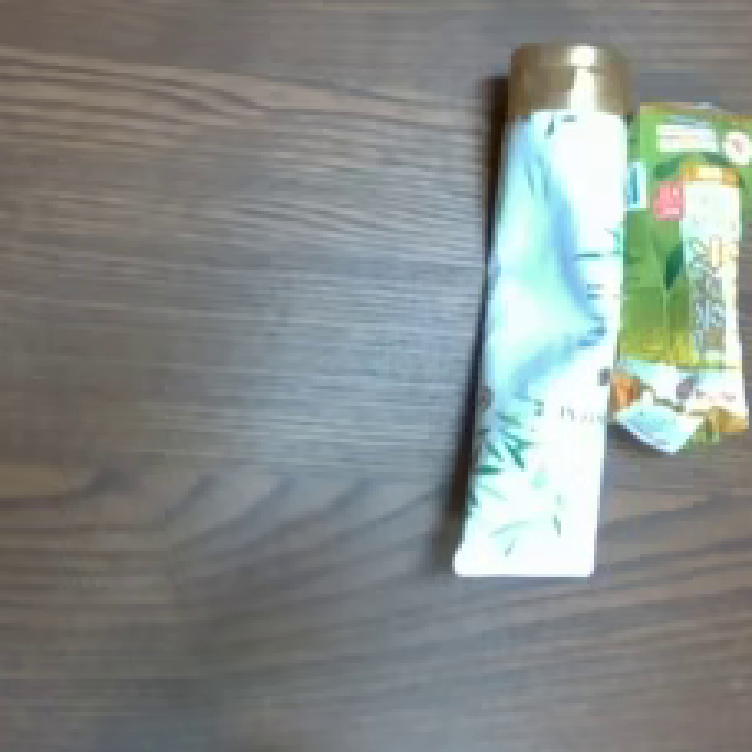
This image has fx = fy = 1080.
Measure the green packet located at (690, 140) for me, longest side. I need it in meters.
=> 0.139 m.
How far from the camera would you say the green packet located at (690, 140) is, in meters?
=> Around 0.432 m.
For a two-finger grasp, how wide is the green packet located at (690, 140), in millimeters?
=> roughly 44 mm
